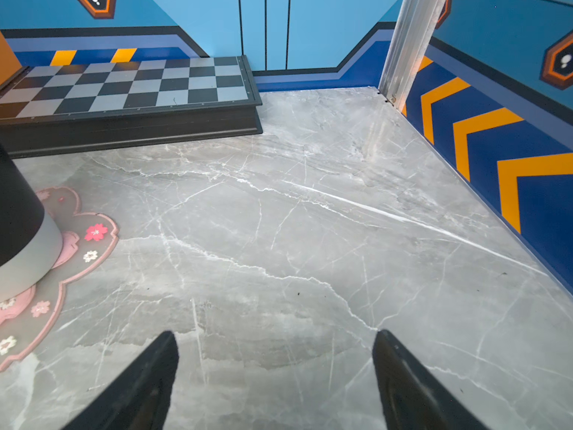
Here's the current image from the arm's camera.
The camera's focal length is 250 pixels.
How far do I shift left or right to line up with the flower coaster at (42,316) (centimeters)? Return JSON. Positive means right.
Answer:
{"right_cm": -15.6}
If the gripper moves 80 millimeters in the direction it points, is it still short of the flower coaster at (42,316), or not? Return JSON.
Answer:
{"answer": false}
